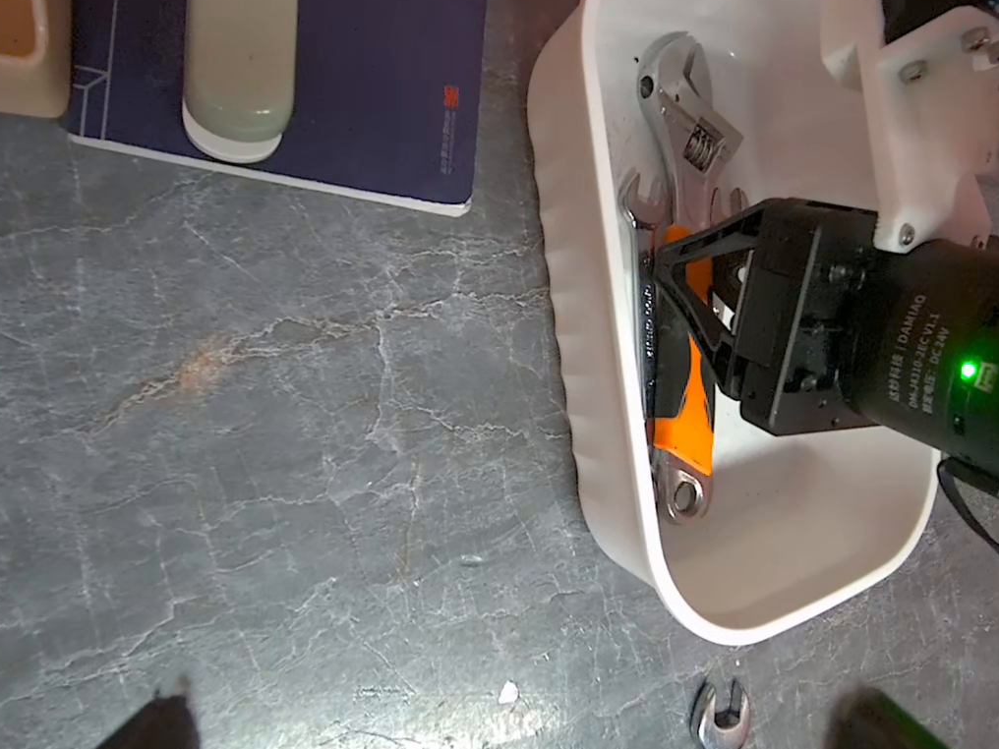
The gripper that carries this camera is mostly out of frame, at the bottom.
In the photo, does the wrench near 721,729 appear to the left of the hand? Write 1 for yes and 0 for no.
0

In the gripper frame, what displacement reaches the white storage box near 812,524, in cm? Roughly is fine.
right 14 / down 12 / forward 18

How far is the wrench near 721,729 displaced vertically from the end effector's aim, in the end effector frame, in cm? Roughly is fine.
down 20

